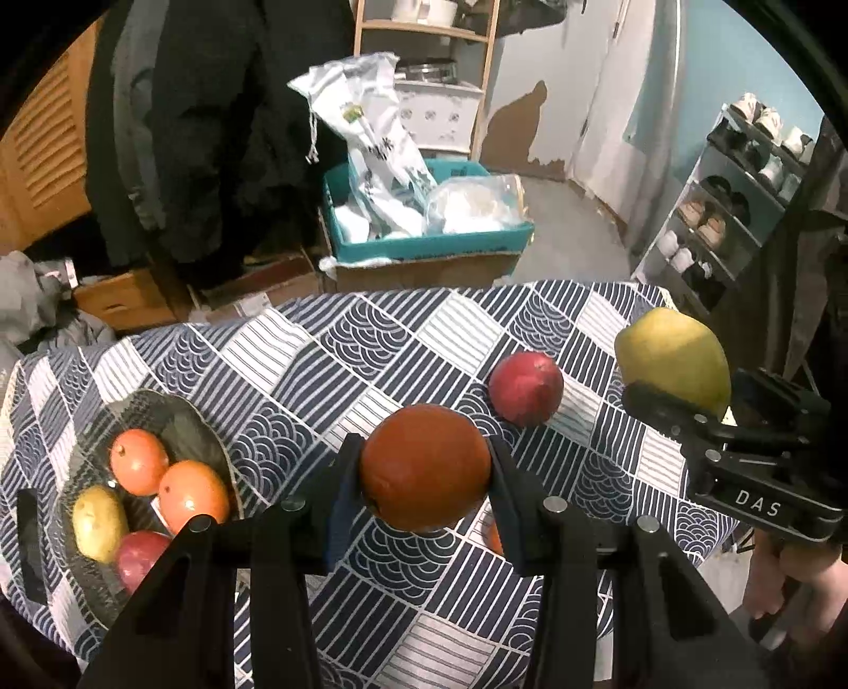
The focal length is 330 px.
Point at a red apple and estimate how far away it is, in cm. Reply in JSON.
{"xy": [525, 386], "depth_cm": 27.2}
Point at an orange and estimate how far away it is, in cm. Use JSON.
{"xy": [192, 489], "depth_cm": 18.2}
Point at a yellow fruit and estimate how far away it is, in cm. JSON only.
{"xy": [669, 350], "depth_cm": 12.6}
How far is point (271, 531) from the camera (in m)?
0.062
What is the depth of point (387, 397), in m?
0.300
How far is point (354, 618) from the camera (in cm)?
17.8
